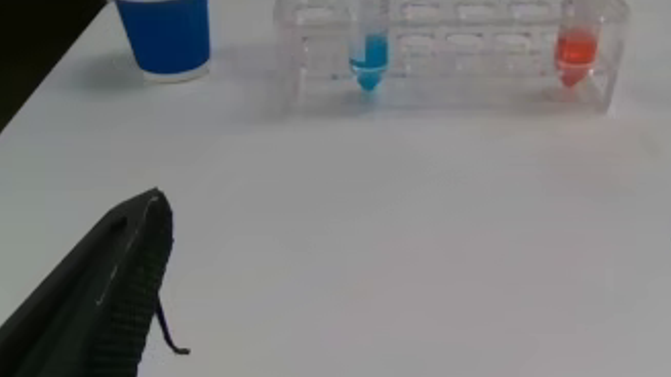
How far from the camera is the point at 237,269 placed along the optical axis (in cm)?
36.0

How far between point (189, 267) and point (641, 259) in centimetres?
24.5

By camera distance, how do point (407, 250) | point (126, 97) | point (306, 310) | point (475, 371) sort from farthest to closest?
point (126, 97), point (407, 250), point (306, 310), point (475, 371)

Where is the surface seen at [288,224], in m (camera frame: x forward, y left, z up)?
(0.388, 0.027, -0.021)

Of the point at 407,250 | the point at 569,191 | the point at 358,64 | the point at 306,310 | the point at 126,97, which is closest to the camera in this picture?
the point at 306,310

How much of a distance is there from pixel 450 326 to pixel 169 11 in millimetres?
320

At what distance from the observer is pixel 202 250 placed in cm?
37.3

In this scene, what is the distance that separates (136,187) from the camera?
1.391ft

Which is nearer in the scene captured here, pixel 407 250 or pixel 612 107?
pixel 407 250

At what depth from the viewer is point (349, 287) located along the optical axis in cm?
34.4

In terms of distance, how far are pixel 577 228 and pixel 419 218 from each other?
0.296ft

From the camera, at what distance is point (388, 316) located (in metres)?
0.328

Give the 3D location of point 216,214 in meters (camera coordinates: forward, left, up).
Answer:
(0.399, 0.071, -0.016)

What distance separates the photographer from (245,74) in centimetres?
54.0

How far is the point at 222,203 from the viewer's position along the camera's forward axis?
1.332 ft

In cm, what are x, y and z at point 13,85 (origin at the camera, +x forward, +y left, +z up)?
(228.8, 107.7, 34.3)

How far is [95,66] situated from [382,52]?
0.250 m

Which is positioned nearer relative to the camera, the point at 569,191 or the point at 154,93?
the point at 569,191

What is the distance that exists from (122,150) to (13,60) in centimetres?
225.5

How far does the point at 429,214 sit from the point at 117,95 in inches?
10.77

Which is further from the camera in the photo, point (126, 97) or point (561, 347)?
point (126, 97)

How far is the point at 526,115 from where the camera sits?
473mm

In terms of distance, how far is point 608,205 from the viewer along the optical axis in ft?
1.272
